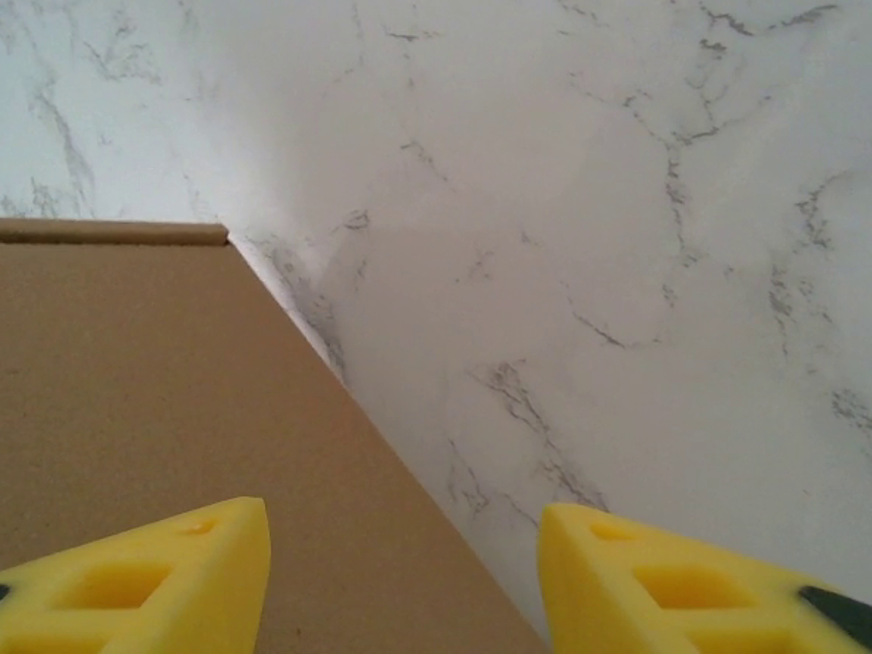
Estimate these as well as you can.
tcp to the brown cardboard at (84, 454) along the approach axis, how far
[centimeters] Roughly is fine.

4

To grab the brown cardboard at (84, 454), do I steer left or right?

left

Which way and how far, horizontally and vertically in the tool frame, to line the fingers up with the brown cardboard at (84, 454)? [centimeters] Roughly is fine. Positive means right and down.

[-8, 2]

